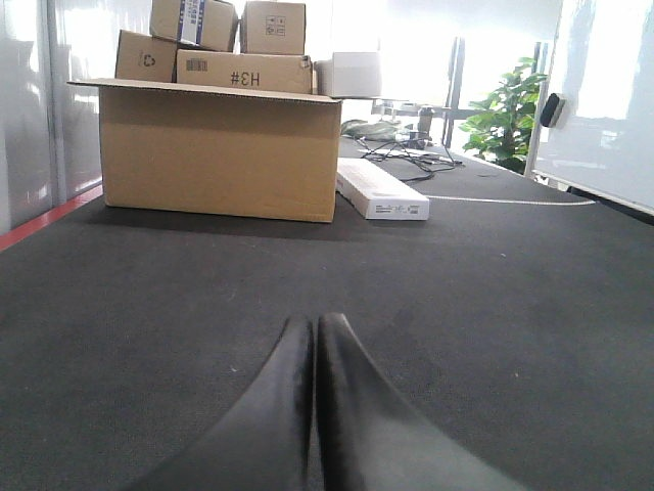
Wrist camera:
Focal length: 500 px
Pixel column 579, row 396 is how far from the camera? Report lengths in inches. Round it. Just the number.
18

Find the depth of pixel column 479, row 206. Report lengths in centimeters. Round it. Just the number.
126

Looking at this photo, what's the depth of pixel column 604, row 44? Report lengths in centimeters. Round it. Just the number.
144

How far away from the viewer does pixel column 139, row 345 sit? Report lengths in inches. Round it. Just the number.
20

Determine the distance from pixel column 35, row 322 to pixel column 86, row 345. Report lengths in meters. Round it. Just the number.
0.08

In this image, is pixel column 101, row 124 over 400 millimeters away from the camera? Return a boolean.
True

